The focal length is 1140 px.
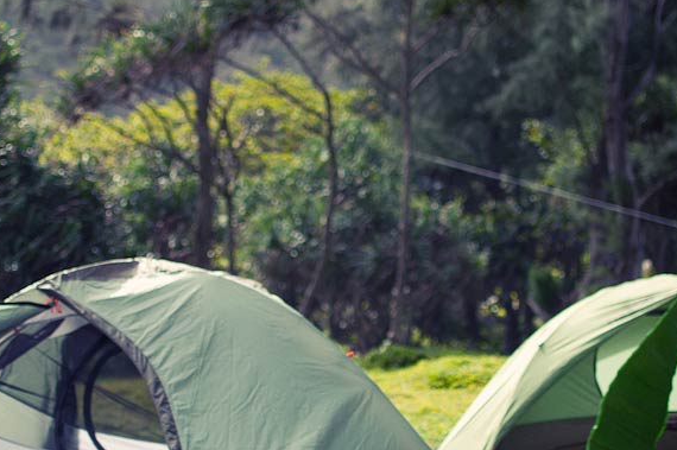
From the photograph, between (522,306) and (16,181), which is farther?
(522,306)

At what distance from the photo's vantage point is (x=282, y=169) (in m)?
23.0

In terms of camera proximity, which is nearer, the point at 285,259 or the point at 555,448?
the point at 555,448

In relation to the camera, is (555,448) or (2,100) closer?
(555,448)

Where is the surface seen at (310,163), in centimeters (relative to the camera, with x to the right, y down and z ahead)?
(-56, -122, 2257)

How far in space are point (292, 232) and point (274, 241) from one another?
387mm

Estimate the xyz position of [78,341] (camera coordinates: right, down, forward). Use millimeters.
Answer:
(-1304, 584, 5640)

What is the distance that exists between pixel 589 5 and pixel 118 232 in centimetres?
903

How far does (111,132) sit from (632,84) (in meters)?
16.6

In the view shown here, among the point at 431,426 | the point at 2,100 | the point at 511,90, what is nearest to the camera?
the point at 431,426

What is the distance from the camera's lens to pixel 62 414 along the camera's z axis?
548cm

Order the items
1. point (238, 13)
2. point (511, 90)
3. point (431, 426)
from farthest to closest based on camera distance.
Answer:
point (511, 90), point (238, 13), point (431, 426)

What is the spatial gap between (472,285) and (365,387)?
18.8 m

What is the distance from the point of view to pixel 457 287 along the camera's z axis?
22.5 meters

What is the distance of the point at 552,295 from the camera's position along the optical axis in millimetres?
19930

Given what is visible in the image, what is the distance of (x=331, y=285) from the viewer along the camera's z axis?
2132cm

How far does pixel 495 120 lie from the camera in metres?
26.3

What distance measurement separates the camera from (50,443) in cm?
532

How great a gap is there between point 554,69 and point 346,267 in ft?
17.3

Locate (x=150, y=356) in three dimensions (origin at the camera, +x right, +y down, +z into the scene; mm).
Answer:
(-793, 555, 4738)

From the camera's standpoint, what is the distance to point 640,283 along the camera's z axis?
6968 mm

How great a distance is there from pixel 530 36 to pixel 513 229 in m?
4.46

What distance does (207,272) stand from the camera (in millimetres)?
5234
